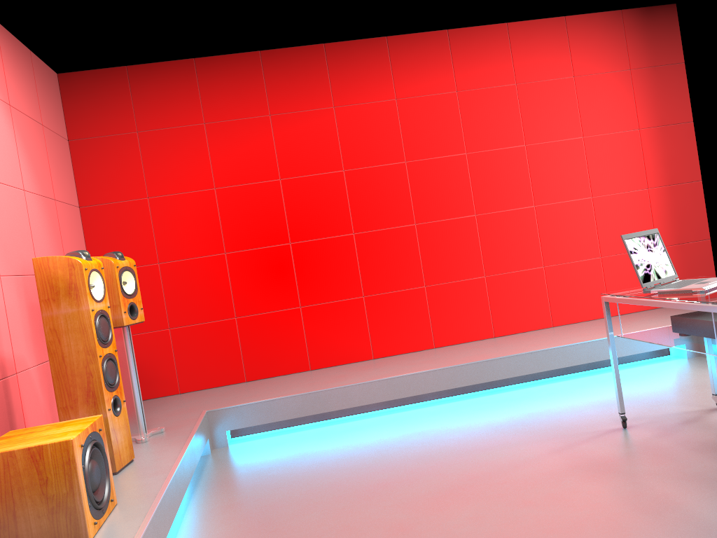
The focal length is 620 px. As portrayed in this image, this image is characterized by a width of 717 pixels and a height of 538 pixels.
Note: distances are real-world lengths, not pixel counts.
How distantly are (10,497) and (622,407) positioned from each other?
107 inches

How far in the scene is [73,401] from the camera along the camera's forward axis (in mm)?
2848

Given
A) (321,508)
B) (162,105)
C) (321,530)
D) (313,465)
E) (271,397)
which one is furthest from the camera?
(162,105)

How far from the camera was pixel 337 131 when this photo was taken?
4853mm

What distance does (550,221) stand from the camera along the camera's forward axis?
507cm

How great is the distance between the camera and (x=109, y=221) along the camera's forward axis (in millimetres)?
4637

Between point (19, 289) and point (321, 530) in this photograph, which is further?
point (19, 289)

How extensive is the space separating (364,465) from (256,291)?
1.96 meters

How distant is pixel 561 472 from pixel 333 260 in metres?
2.58

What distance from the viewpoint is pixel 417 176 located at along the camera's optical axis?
4928 mm

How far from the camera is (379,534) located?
7.82 feet

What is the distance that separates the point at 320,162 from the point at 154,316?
5.64 feet

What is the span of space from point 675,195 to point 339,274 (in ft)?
9.53

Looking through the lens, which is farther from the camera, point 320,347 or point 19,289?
point 320,347

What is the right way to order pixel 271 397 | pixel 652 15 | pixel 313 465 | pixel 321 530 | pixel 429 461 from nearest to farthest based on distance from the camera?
pixel 321 530
pixel 429 461
pixel 313 465
pixel 271 397
pixel 652 15

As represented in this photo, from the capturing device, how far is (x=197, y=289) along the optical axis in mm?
4716

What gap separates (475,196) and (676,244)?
1.77 m

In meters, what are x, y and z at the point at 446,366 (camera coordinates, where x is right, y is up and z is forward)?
(0.59, -0.65, 4.14)

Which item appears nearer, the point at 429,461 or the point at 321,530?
the point at 321,530

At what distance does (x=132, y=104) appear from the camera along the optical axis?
4658mm

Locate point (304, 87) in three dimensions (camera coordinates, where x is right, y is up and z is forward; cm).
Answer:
(-42, 141, 482)

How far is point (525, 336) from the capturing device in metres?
4.84

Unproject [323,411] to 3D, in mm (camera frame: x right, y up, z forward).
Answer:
(-225, -926, 4037)
